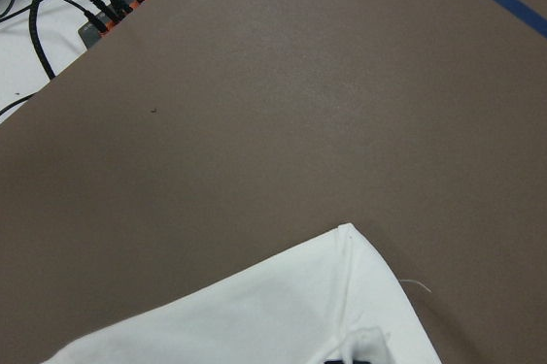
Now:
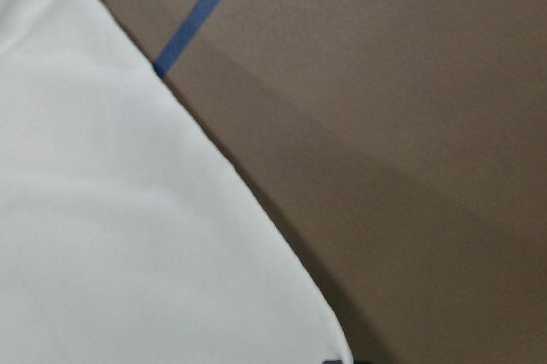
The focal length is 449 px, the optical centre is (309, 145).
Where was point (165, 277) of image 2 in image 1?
out of view
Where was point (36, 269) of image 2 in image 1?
out of view
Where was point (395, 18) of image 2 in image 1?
out of view
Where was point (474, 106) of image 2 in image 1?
out of view
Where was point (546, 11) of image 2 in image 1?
out of view
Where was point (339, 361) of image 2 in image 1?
out of view
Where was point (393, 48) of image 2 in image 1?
out of view
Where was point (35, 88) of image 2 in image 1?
out of view
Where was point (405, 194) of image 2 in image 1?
out of view
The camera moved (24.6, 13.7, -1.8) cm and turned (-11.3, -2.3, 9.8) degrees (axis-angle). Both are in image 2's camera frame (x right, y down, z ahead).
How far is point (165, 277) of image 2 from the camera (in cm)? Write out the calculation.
In image 1: out of view, so can't triangulate
Estimated depth: about 21.4 cm
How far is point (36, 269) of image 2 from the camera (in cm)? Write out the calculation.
In image 1: out of view, so can't triangulate
Estimated depth: about 23.4 cm
